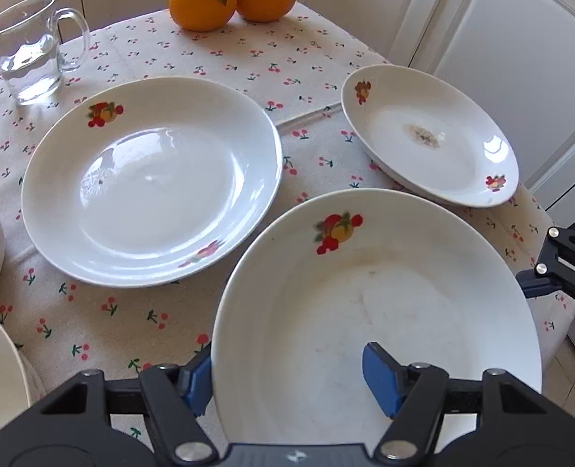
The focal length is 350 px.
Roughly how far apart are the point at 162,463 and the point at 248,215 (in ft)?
0.521

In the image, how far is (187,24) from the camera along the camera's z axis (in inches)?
13.35

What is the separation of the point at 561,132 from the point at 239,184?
84.1 centimetres

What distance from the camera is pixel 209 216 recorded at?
0.751 ft

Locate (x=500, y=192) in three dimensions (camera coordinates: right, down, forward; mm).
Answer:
(182, -39, 258)

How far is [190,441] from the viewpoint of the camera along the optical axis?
60 mm

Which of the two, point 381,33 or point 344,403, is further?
point 381,33

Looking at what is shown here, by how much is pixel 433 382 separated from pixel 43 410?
0.107 metres

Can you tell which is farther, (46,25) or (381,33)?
(381,33)

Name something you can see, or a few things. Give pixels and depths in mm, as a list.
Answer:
- smaller stained plate [429,132]: 311 mm
- cherry-print tablecloth [112,326]: 182 mm

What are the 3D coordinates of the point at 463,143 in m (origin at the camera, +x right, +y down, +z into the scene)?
(0.175, -0.095, 0.312)

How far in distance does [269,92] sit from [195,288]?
0.200 m

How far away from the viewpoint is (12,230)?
0.652 feet

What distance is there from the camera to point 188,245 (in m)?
0.213

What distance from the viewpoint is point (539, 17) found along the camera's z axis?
52.7 cm

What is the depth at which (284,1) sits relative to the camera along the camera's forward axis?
0.363 meters

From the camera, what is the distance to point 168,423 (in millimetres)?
65

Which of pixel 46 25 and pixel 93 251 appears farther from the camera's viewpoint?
pixel 46 25
